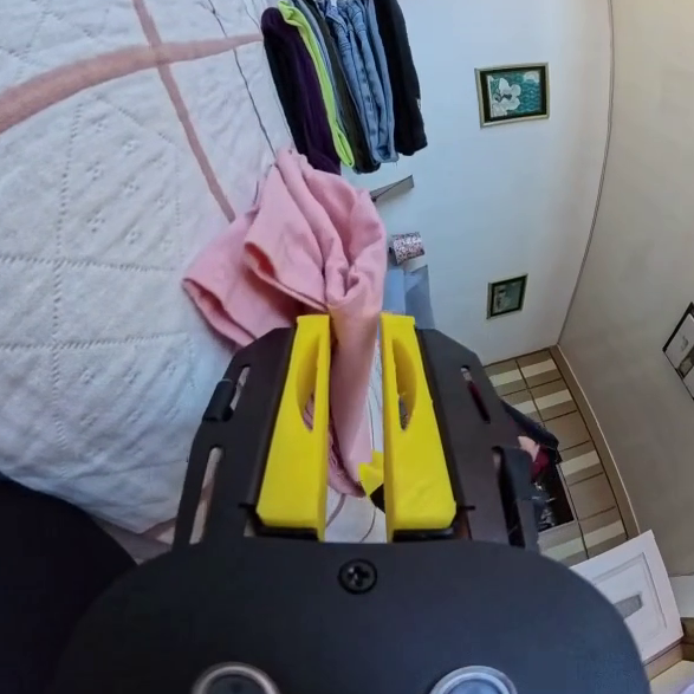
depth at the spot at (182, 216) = 0.14 m.
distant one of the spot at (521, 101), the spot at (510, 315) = The spot at (510, 315).
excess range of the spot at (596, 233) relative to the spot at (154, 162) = 2.37 m.
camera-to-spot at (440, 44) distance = 1.45 m.
